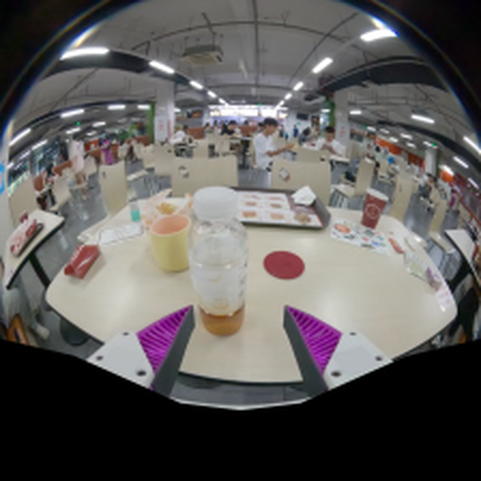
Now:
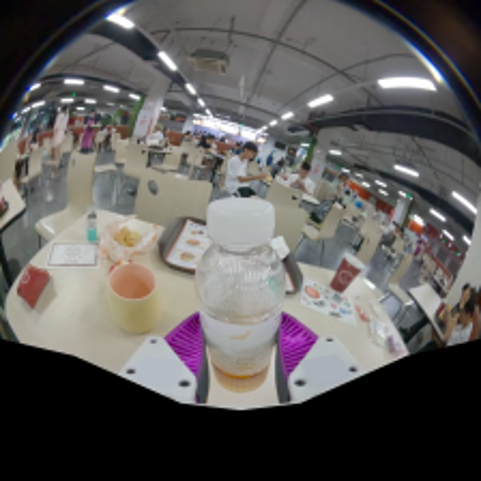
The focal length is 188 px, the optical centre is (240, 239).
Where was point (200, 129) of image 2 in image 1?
[221, 119]
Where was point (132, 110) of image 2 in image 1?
[146, 119]
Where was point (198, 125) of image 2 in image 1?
[217, 116]
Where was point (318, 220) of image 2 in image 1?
[353, 178]
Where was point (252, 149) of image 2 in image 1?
[272, 123]
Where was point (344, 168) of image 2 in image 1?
[369, 126]
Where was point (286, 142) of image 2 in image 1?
[307, 112]
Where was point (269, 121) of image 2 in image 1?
[284, 95]
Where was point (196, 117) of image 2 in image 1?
[212, 108]
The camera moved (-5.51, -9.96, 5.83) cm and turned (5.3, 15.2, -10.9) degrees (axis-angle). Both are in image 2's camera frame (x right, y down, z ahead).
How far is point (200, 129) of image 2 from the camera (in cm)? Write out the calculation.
Match in image 1: (221, 119)
Lens distortion: too large to triangulate
Estimated depth ≈ 678.2 cm
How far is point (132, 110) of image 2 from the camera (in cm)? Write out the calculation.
Match in image 1: (146, 119)
Lens distortion: too large to triangulate
Estimated depth ≈ 494.5 cm
